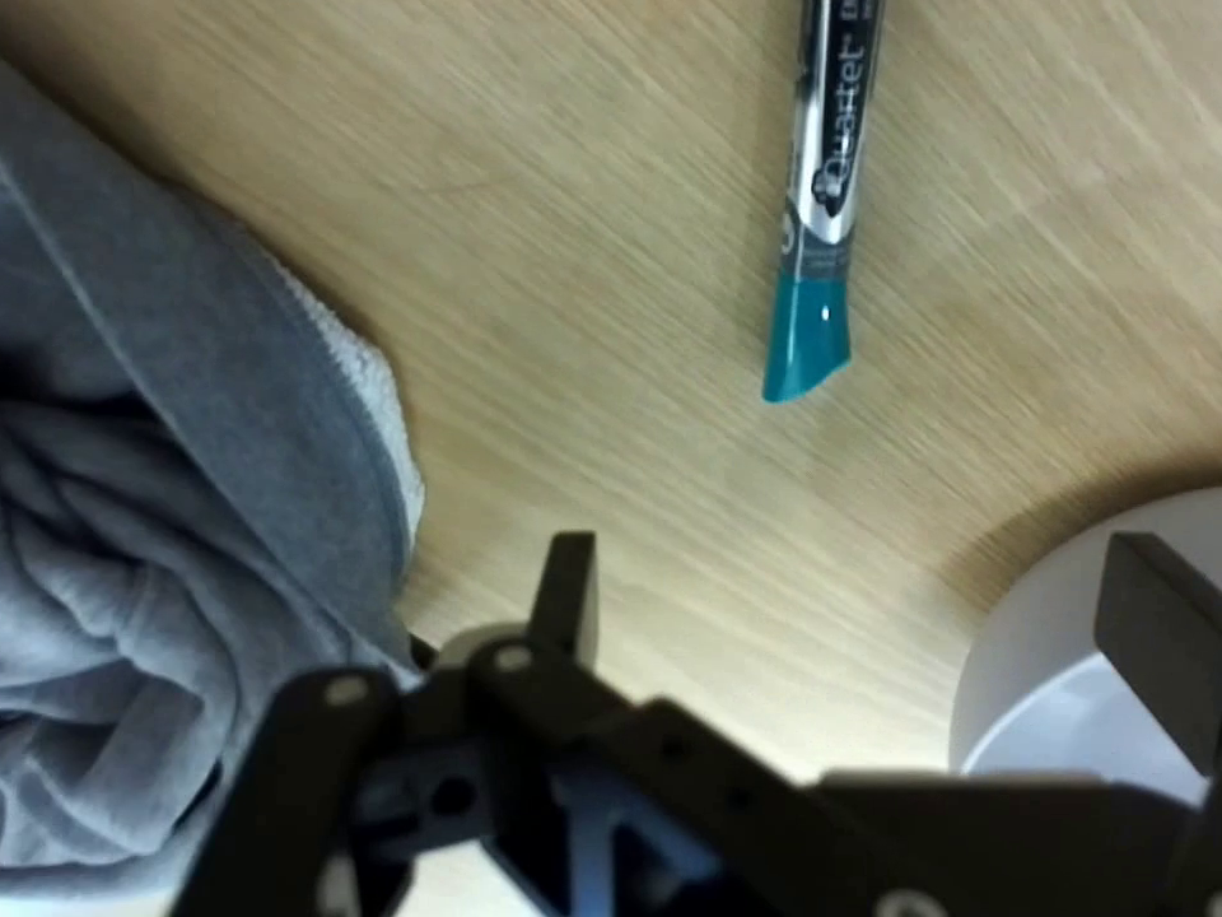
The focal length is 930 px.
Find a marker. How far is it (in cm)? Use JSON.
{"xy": [826, 190], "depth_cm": 19.8}
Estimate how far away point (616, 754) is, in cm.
9.0
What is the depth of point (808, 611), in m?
0.307
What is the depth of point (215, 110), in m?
0.207
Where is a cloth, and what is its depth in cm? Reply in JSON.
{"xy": [102, 510], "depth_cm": 22.1}
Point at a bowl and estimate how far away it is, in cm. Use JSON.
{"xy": [1026, 623], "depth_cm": 24.8}
